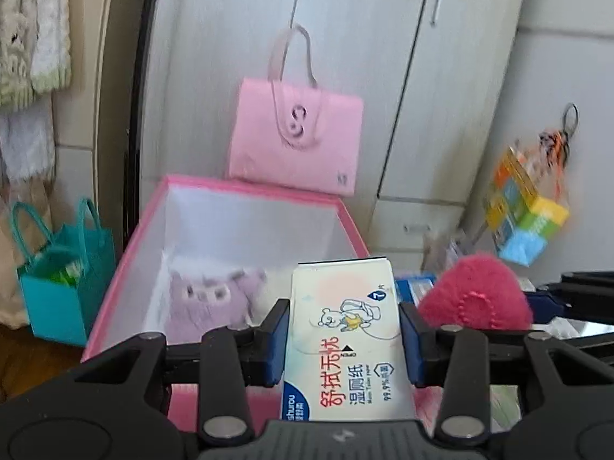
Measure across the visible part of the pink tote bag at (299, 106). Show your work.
Actual span ≈ 31.1 cm
Edges: (239, 97), (361, 116)
Apparent span = √((361 − 239)² + (116 − 97)²) = 123 px
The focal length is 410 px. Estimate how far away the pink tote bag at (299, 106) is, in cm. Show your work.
Depth = focal length × actual span / apparent span = 410 × 31.1 / 123 = 103.7 cm
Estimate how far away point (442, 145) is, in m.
1.235
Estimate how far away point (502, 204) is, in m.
1.038
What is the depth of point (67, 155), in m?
1.015
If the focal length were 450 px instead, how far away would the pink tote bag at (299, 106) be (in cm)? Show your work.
Depth = focal length × actual span / apparent span = 450 × 31.1 / 123 = 113.8 cm
